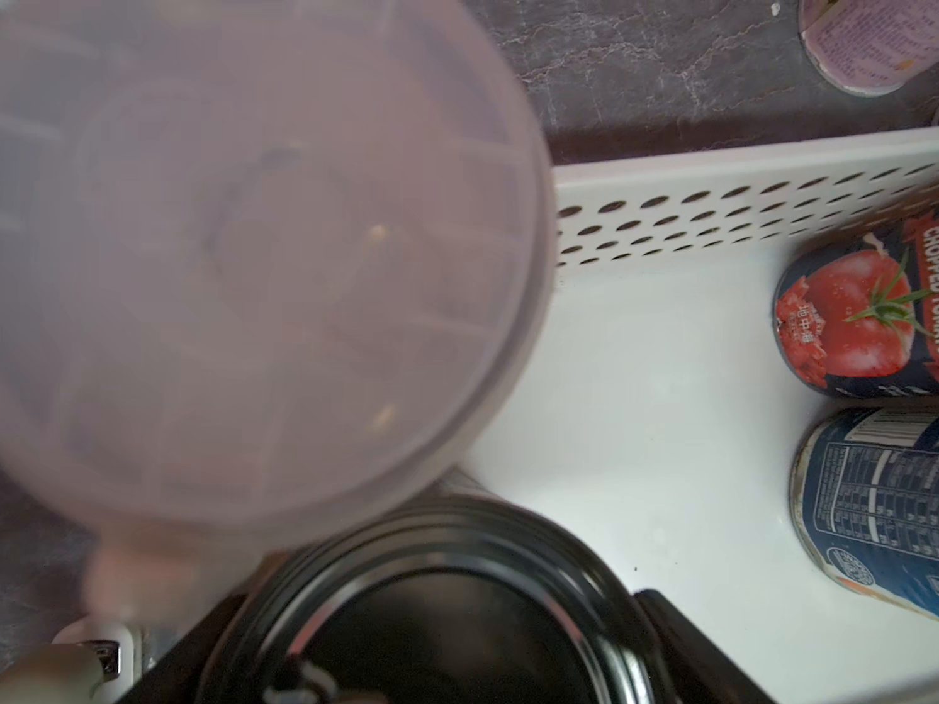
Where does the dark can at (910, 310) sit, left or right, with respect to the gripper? right
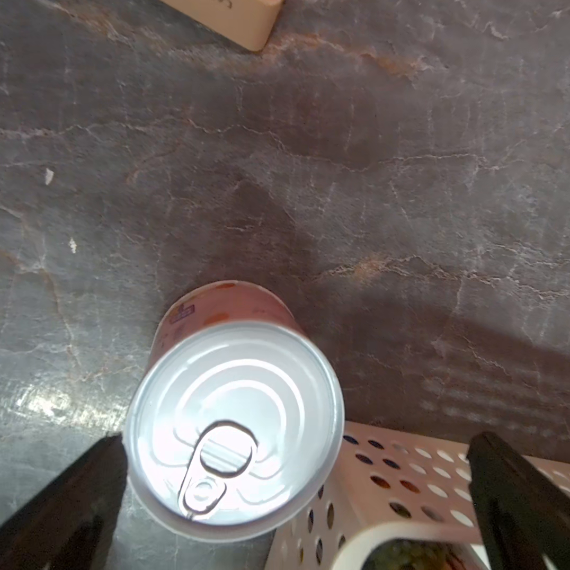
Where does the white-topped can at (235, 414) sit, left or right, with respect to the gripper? left
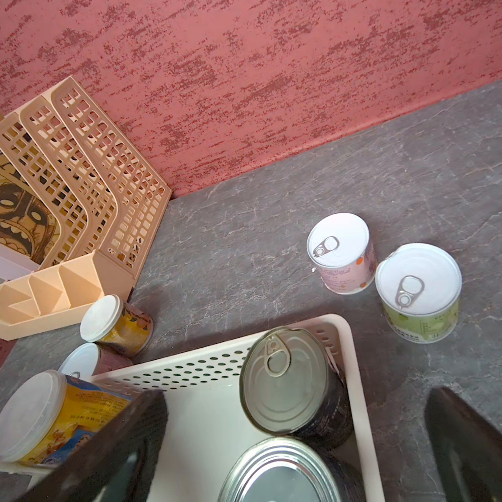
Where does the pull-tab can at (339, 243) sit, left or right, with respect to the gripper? right
